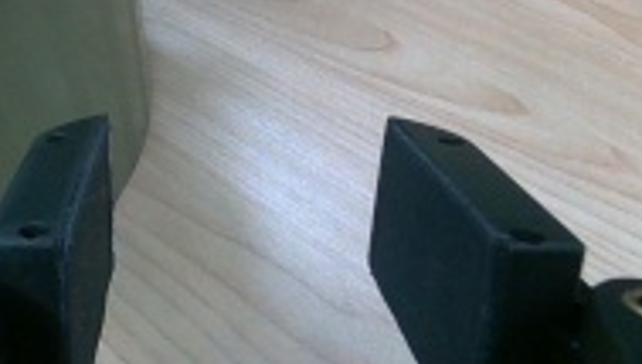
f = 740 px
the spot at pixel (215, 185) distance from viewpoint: 24.8 centimetres.
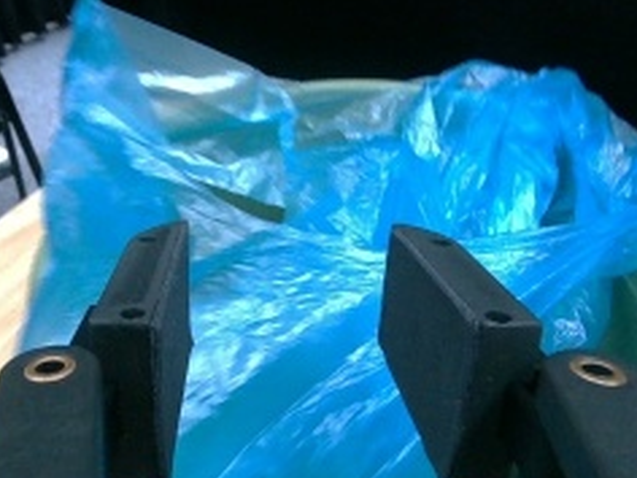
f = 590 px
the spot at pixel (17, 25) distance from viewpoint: 224.4 centimetres.
